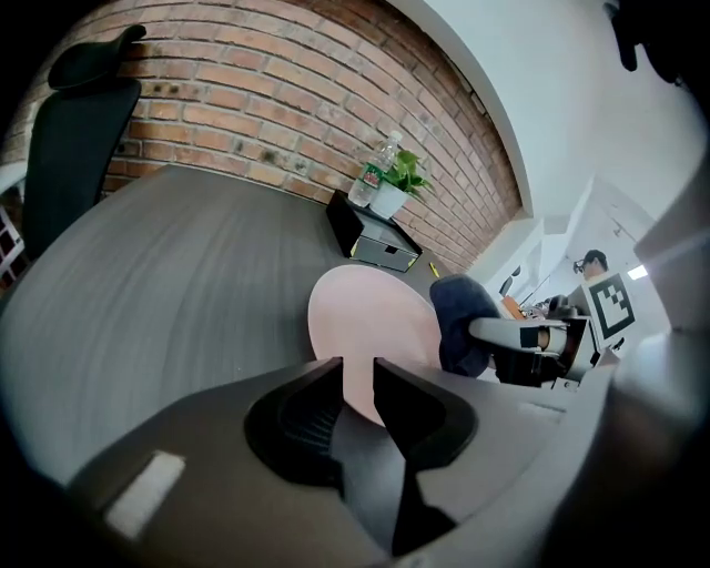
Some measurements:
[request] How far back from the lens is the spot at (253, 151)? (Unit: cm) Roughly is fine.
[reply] approx. 36 cm
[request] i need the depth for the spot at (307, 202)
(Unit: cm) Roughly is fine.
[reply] approx. 49 cm
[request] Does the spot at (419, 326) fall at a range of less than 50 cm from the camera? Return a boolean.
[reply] true
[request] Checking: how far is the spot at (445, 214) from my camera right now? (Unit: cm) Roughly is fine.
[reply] approx. 76 cm
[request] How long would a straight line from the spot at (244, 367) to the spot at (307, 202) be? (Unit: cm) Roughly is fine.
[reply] approx. 49 cm
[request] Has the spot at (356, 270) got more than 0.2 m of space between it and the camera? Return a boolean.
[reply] true
